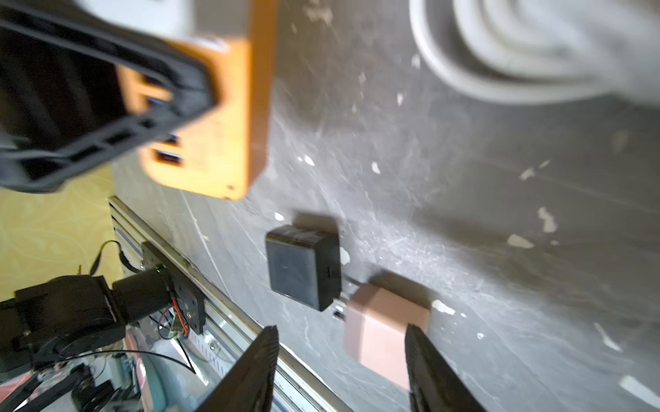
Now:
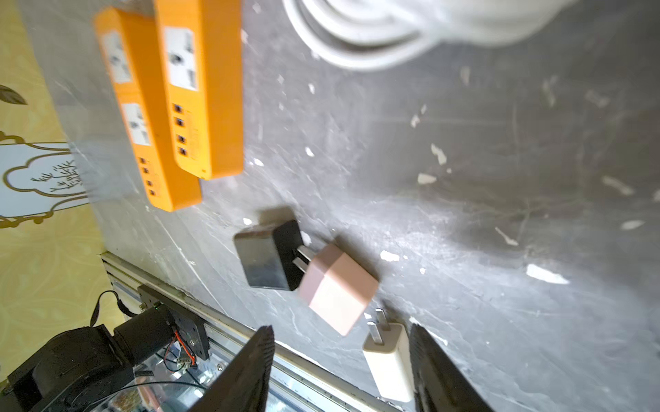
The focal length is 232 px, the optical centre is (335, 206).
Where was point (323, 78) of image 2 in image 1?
[419, 91]
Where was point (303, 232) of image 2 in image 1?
[343, 249]
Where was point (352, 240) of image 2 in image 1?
[401, 276]
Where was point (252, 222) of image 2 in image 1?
[284, 220]
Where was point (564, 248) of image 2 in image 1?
out of view
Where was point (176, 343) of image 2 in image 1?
[171, 309]
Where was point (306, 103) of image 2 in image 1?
[387, 113]
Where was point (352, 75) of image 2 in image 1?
[459, 98]
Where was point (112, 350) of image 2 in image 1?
[109, 305]
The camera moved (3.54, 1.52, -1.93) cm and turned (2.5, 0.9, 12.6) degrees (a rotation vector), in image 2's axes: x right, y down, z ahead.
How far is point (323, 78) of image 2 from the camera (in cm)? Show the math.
In image 1: (419, 91)
Lens distortion: small, but non-square pixels can throw off triangulation
Depth by eye ≈ 14.0 cm
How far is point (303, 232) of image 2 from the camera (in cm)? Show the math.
In image 1: (343, 249)
Lens distortion: small
Corrected for the turn = (343, 249) rotated by (-2.5, -0.9, -12.6) degrees = (350, 257)
Shift in x = 350 - 303 = 47 px
Pixels from centre = 350 - 335 = 15 px
Depth = (focal length × move right - pixels from centre × move ahead) / shift = (232 × 3.54 - 15 × (-1.93)) / 47 = (821.28 - (-28.95)) / 47 = 850.23 / 47 = 18.1 cm
